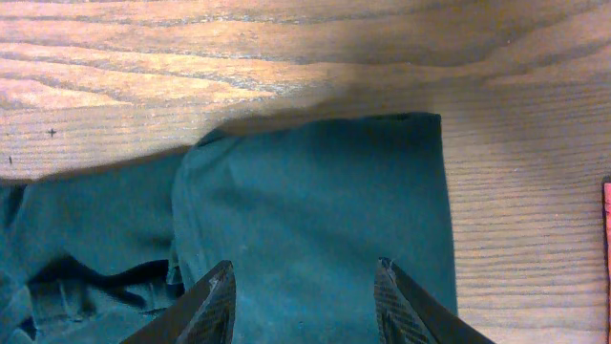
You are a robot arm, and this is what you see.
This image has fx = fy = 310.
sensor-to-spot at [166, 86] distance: 8 inches
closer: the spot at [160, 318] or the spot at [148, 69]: The spot at [160, 318]
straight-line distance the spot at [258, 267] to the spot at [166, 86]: 5 inches
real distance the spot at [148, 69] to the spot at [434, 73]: 8 inches
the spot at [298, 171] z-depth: 8 inches
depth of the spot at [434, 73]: 8 inches
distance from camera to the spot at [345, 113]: 8 inches
